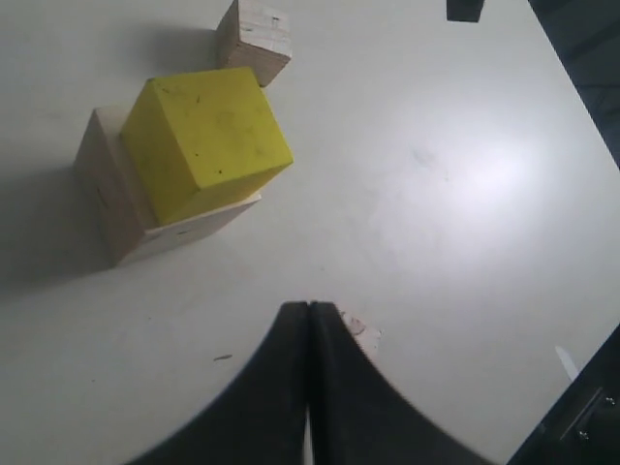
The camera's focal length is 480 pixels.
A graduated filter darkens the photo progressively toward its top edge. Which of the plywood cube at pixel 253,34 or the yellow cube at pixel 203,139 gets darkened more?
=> the plywood cube
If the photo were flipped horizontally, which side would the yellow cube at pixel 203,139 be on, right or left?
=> right
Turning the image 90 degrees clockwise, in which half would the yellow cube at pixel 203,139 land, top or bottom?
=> top
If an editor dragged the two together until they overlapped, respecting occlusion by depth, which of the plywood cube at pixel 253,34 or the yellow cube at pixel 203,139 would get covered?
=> the plywood cube
